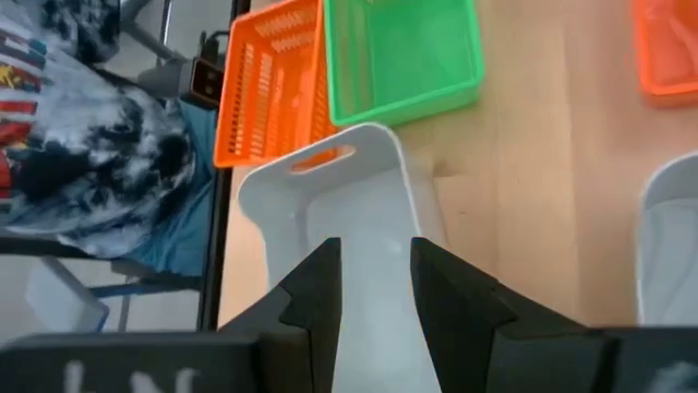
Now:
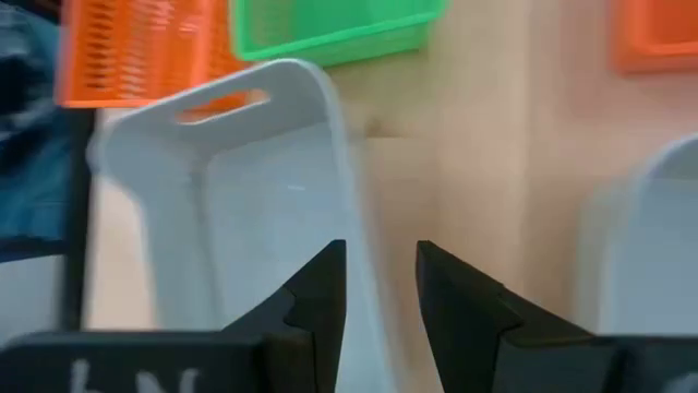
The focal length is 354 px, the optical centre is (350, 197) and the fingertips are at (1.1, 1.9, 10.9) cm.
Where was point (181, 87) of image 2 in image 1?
[291, 149]
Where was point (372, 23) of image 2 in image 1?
[429, 91]
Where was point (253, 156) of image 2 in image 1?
[343, 197]
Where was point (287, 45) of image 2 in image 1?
[367, 112]
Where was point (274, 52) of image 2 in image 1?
[358, 118]
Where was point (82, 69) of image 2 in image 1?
[226, 139]
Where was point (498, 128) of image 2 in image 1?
[546, 162]
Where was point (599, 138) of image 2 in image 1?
[639, 165]
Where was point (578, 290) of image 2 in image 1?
[631, 301]
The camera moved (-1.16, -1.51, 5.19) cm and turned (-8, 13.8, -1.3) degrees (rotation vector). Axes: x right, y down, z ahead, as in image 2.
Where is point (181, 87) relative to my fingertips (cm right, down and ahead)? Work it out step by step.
In image 1: (291, 149)
Lens distortion: small, but there's too little parallax to triangulate reliably
Estimated depth ≈ 25.4 cm
Right of the camera = (x − centre x) × depth ÷ focal length = (181 − 350) × 25.4 ÷ 354 = -12.1 cm
Down from the camera = (y − centre y) × depth ÷ focal length = (87 − 197) × 25.4 ÷ 354 = -7.9 cm
Offset = (right, down, depth) − fingertips = (-12.1, -7.9, 25.4) − (1.1, 1.9, 10.9) = (-13.2, -9.8, 14.5) cm
Is that point where the fingertips would close? no
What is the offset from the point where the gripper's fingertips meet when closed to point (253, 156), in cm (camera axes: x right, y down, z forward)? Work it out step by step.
In image 1: (343, 197)
Lens distortion: small
With the camera's turn undone = (343, 197) rotated by (8, -13.8, 1.3) degrees = (256, 145)
Disparity in y = 145 − 156 = -11 px
Pixels from centre = 145 − 197 = -52 px
Depth = (focal length × move down − pixels from centre × move ahead) ÷ disparity = (354 × (-1.51) − (-52) × 5.19) ÷ (-11) = (-534.54 − (-269.88)) ÷ (-11) = -264.66 ÷ (-11) = 24.1 cm
Right of the camera = (x − centre x) × depth ÷ focal length = (253 − 350) × 24.1 ÷ 354 = -6.6 cm
Down from the camera = (y − centre y) × depth ÷ focal length = (156 − 197) × 24.1 ÷ 354 = -2.8 cm
Offset = (right, down, depth) − fingertips = (-6.6, -2.8, 24.1) − (1.1, 1.9, 10.9) = (-7.7, -4.7, 13.2) cm
Is that point where the fingertips would close? no
